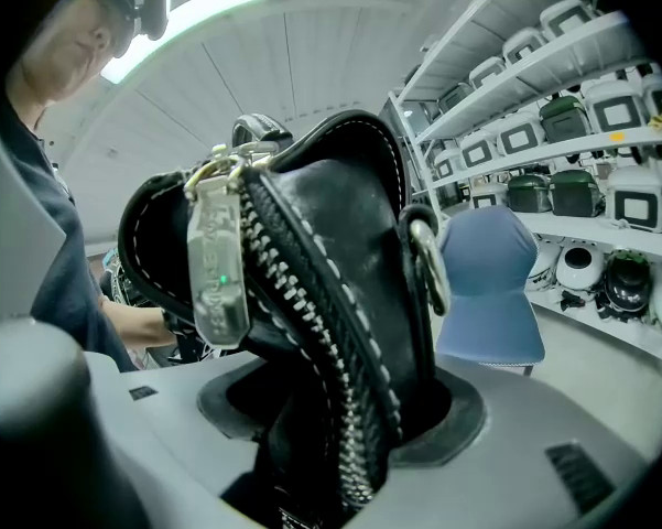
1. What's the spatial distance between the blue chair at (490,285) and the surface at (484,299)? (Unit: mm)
Roughly 69 millimeters in a straight line.
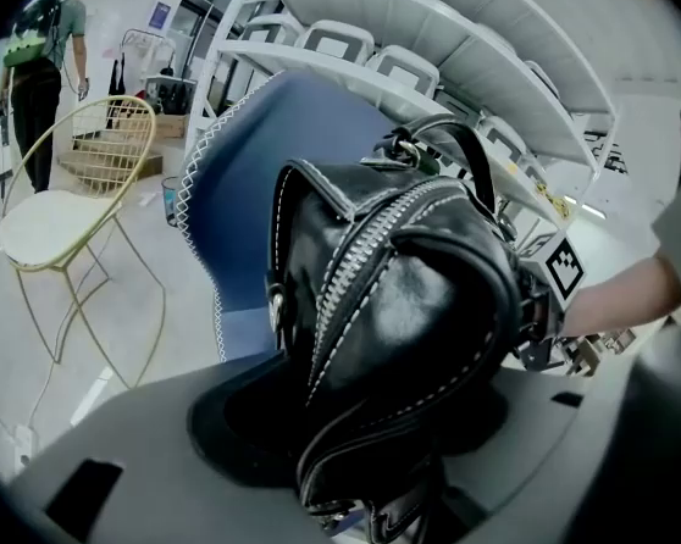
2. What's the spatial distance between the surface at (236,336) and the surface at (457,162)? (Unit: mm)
Roughly 1505 millimeters in a straight line.
